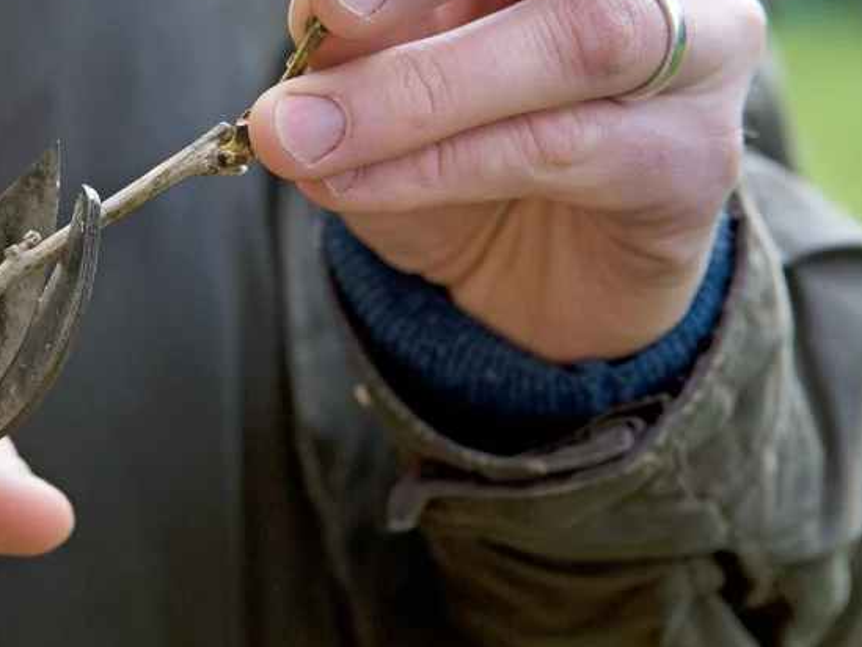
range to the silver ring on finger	466 millimetres
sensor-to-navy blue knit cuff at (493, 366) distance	534 millimetres
